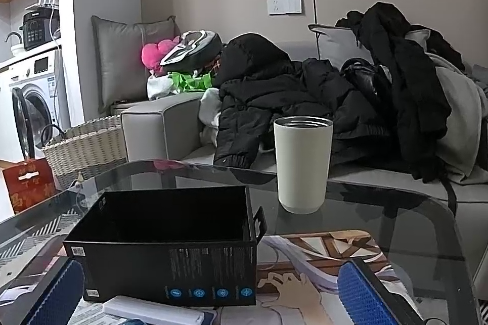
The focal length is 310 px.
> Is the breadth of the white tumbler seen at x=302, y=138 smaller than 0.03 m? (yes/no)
no
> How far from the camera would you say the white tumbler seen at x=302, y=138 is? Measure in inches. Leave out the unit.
15.2
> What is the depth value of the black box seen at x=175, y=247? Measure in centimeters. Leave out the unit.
25.0
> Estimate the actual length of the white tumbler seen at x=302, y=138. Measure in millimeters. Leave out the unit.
145
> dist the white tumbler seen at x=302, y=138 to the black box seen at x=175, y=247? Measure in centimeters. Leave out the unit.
22.6
